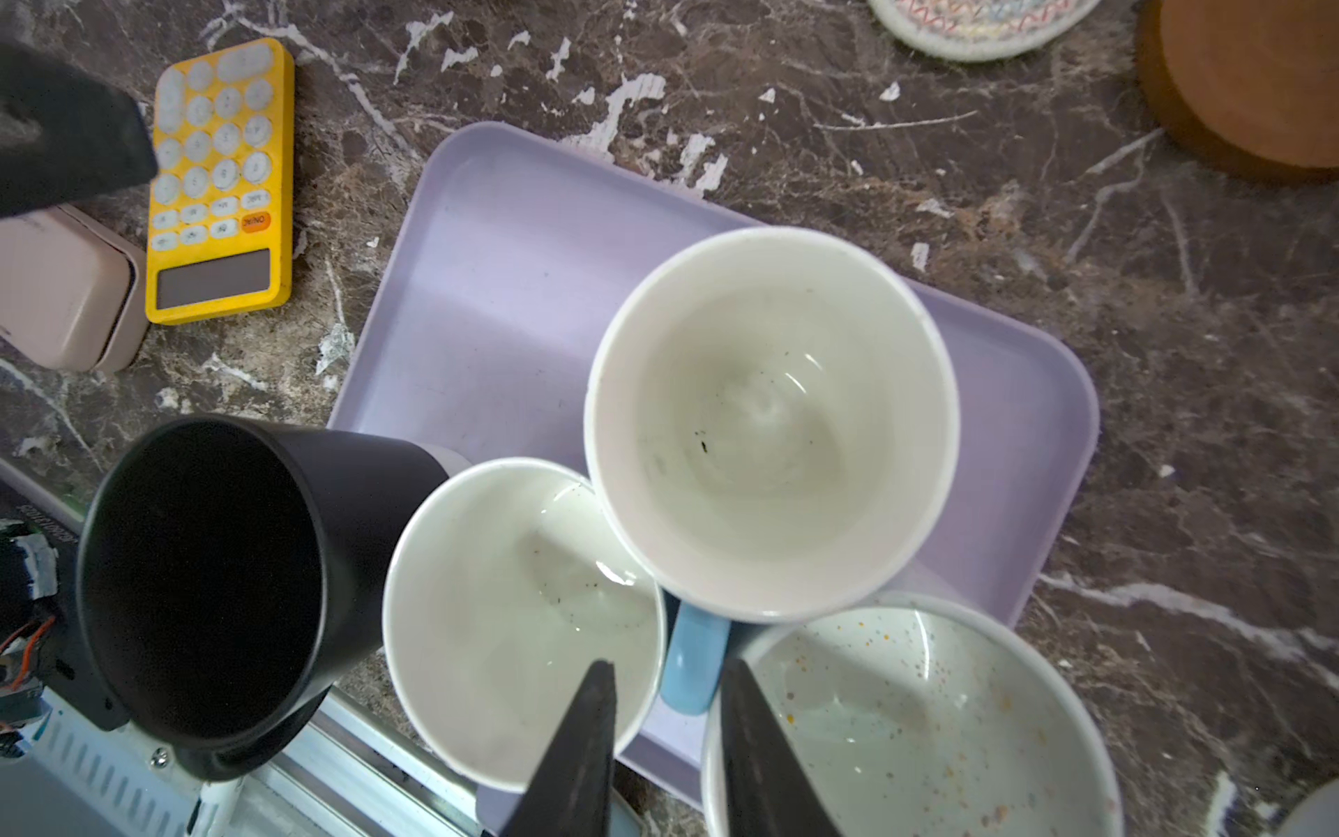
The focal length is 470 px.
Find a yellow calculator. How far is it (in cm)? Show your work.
Pixel: (220, 193)
Edge pixels: (217, 316), (226, 49)
Apparent size = sqrt((226 - 217)**2 + (316 - 49)**2) = 267 px
Physical size ~ 13.8 cm
Depth = focal length * physical size / apparent size = 470 * 13.8 / 267 = 24.3 cm
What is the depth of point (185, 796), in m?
0.252
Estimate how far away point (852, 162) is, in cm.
20.6
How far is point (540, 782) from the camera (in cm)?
6.4
